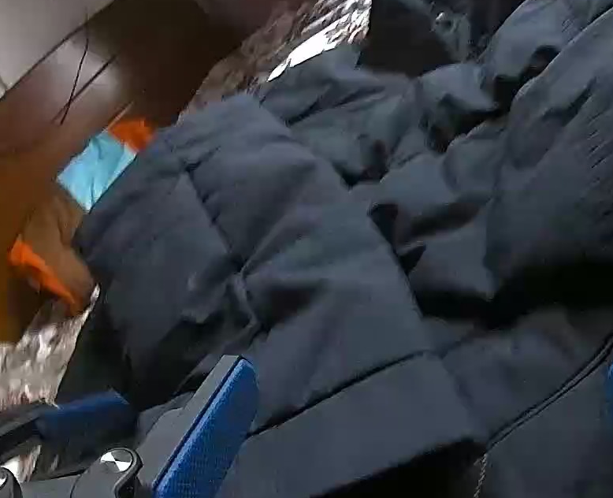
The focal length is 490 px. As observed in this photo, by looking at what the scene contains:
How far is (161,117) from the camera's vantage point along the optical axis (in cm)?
133.2

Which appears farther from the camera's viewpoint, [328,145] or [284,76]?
[284,76]

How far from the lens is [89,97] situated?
47.85 inches

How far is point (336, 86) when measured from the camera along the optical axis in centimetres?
41.1

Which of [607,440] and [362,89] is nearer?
[607,440]

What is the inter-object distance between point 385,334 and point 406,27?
32.4cm

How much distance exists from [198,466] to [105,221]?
0.30 meters

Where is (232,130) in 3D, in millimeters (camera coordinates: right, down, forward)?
(-57, -85, 347)

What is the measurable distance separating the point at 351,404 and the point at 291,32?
110.3 centimetres

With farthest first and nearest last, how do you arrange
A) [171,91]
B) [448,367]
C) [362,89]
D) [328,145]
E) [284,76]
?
1. [171,91]
2. [284,76]
3. [362,89]
4. [328,145]
5. [448,367]

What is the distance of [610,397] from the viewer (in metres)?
0.09

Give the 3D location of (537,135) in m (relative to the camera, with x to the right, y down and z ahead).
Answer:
(0.080, -0.040, 0.152)

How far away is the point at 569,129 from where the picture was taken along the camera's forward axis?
0.13 meters

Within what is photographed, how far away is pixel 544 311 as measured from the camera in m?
0.13

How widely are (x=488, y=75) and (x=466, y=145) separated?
0.135 ft

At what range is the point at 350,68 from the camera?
1.425 feet

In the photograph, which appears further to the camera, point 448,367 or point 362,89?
point 362,89

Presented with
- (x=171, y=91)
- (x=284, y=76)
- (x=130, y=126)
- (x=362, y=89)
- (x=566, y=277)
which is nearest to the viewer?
(x=566, y=277)

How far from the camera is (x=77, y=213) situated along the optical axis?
100.2 cm

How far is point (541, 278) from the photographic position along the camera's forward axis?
13.1 centimetres

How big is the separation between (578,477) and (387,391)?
65 millimetres

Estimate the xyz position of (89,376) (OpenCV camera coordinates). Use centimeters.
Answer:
(-18.1, 10.1, 35.5)

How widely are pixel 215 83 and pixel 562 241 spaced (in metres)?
1.35
